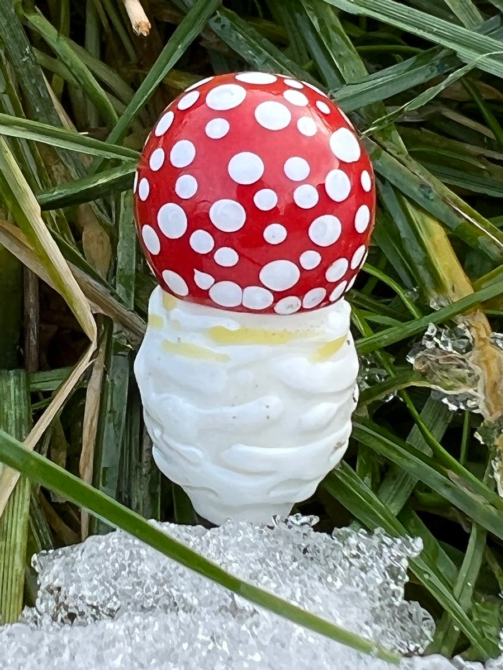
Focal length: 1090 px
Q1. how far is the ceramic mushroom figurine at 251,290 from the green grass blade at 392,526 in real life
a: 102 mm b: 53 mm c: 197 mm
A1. b: 53 mm

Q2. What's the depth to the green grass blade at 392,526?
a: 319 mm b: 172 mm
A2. b: 172 mm

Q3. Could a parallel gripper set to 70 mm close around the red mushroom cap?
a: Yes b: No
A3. a: Yes

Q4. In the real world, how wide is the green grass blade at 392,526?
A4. 4 mm

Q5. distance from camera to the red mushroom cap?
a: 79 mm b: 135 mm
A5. b: 135 mm

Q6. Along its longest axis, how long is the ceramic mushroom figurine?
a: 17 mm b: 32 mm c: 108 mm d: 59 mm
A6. d: 59 mm

